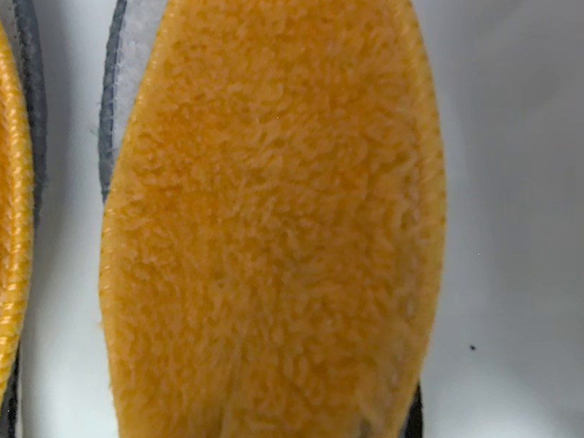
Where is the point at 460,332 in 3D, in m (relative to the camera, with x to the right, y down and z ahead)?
(0.042, 0.027, 0.124)

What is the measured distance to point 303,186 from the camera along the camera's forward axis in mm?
91

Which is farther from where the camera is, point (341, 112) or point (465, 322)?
point (465, 322)

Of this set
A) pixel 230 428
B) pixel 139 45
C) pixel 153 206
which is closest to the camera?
pixel 230 428

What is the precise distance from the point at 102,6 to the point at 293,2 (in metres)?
0.067

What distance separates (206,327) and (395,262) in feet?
0.121

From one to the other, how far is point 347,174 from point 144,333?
0.051 meters

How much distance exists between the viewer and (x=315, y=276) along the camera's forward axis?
0.086 meters

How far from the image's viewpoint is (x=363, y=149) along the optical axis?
90mm

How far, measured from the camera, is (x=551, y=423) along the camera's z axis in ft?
0.394

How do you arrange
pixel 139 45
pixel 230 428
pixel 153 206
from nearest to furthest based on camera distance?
1. pixel 230 428
2. pixel 153 206
3. pixel 139 45

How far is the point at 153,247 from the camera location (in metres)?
0.102

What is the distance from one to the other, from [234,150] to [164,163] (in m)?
0.018

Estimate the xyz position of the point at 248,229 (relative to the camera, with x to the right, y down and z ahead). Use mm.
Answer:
(-9, 2, 93)

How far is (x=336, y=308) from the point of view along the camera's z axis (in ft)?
0.272

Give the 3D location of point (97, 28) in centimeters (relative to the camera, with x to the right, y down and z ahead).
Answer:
(-5.6, -5.1, 13.8)

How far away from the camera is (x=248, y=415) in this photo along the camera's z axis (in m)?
0.082

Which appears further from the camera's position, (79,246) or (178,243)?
(79,246)

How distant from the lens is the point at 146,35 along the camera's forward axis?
0.416 feet

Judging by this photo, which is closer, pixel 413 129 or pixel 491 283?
pixel 413 129

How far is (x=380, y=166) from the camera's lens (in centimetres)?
8.8

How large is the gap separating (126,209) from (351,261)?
55 millimetres
